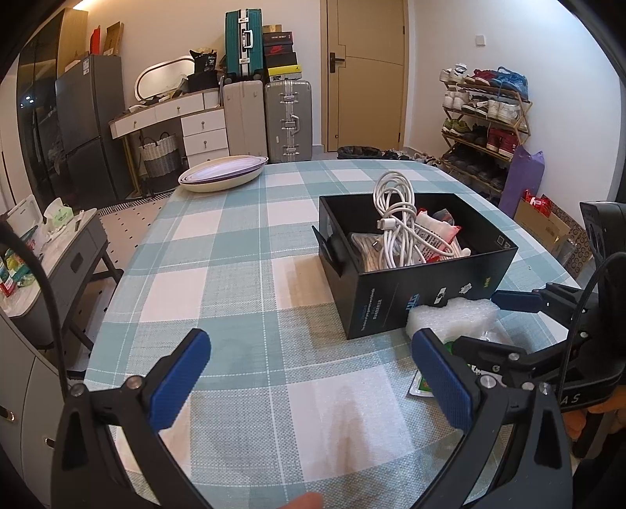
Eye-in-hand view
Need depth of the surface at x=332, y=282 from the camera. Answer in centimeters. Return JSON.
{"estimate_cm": 22.3}
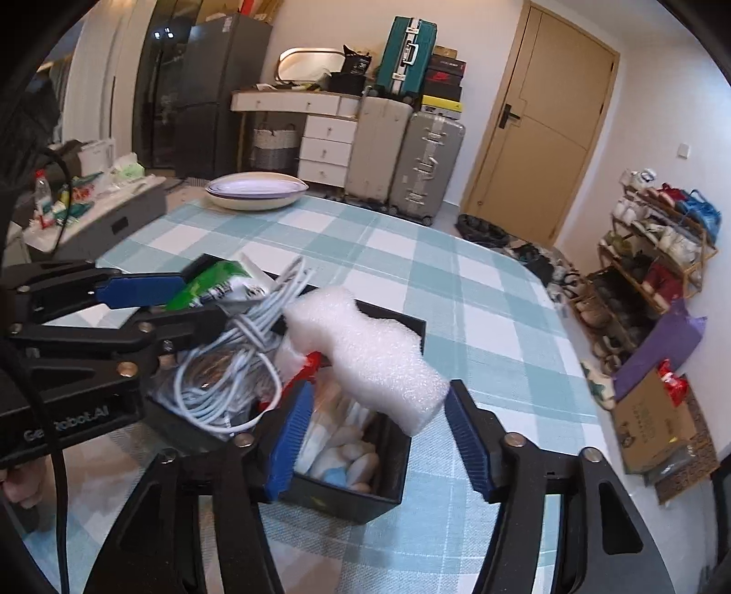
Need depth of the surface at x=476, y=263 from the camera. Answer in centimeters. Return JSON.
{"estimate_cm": 45.8}
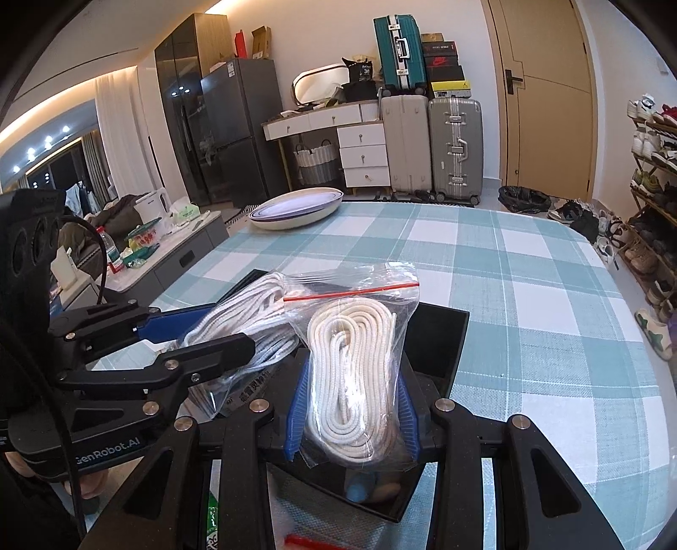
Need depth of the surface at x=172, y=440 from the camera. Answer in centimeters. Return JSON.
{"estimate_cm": 5.6}
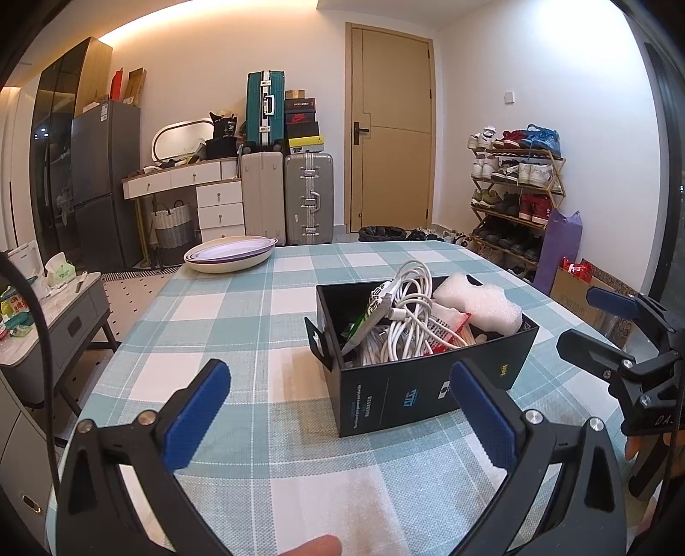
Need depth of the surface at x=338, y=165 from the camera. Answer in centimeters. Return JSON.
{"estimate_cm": 219.4}
